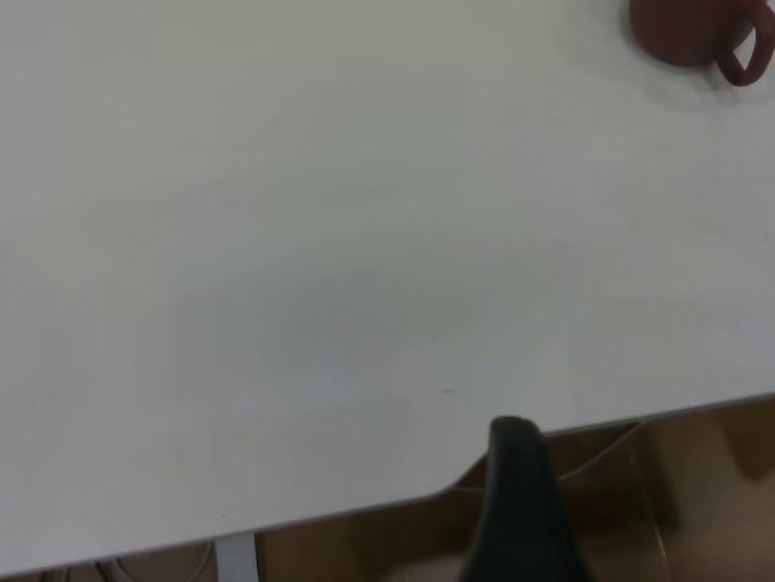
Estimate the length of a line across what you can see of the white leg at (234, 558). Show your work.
Actual size ≈ 7.0 cm
Endpoints: (217, 560), (255, 556)
Size in the image = √((255 − 217)² + (560 − 556)²) = 38 px
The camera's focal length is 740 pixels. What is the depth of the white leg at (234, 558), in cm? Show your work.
Depth = focal length × actual size / size in the image = 740 × 7.0 / 38 = 136.3 cm
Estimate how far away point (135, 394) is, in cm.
48.8
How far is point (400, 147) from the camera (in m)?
0.55
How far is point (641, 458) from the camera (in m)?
1.42
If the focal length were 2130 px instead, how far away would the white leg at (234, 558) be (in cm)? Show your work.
Depth = focal length × actual size / size in the image = 2130 × 7.0 / 38 = 392.4 cm
